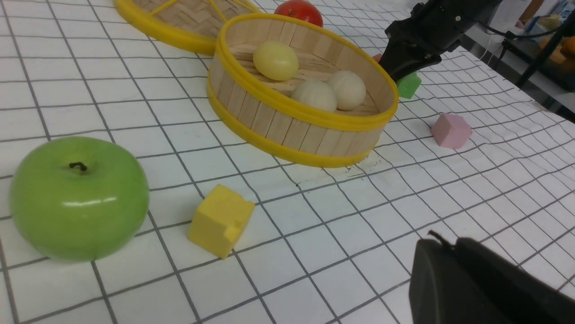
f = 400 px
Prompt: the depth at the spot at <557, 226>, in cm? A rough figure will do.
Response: Roughly 51 centimetres

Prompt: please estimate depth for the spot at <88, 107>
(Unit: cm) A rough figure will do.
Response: Roughly 38 centimetres

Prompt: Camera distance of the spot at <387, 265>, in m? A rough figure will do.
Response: Roughly 0.36 metres

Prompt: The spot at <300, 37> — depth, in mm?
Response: Roughly 547 millimetres

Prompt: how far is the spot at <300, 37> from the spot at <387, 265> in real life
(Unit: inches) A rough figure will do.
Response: Roughly 13 inches

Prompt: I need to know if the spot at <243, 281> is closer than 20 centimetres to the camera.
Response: No

